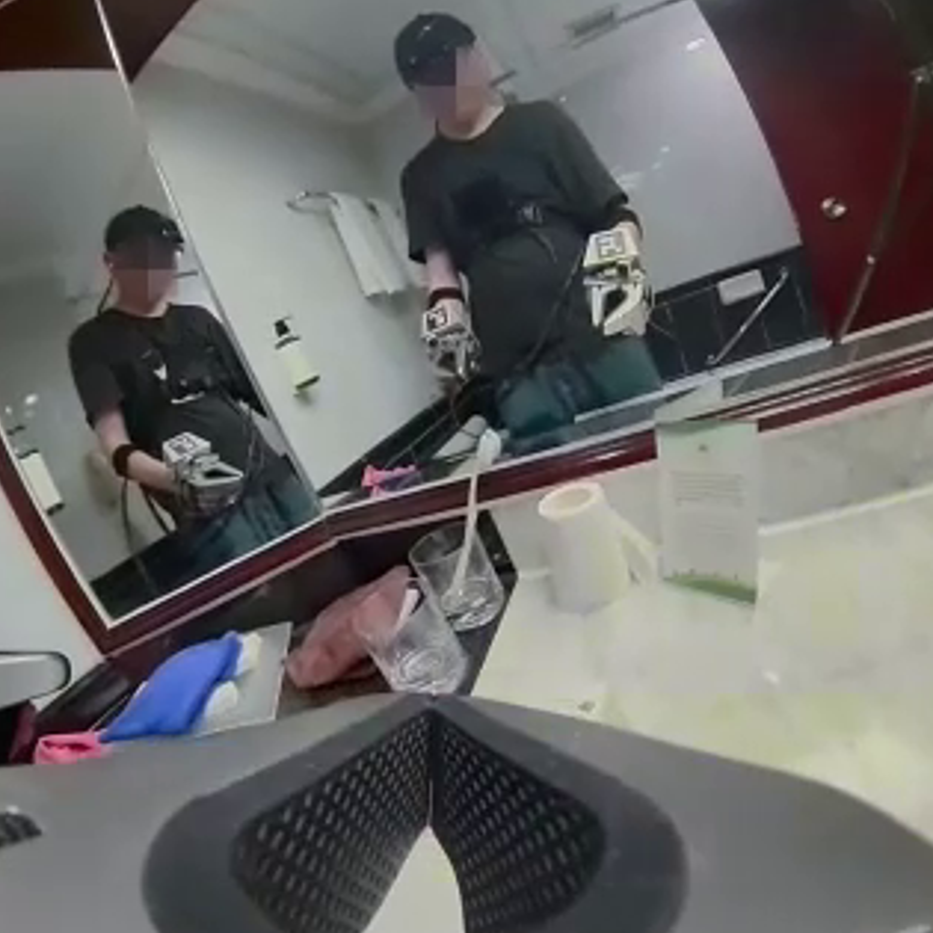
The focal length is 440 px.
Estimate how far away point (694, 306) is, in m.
2.12
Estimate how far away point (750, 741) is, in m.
0.21
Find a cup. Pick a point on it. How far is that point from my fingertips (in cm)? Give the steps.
Where the fingertips would meet: pixel (411, 676), depth ≈ 10.7 cm
Cup: pixel (416, 647), depth ≈ 36.8 cm
Ahead = object depth - fingertip depth = 36.8 - 10.7 = 26.1 cm
Right of the fingertips ≈ -1.3 cm
Down from the fingertips ≈ 10.2 cm
Straight-line distance = sqrt(ahead^2 + right^2 + down^2) = sqrt(26.1^2 + (-1.3)^2 + 10.2^2) = 28.1 cm
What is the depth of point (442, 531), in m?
0.49
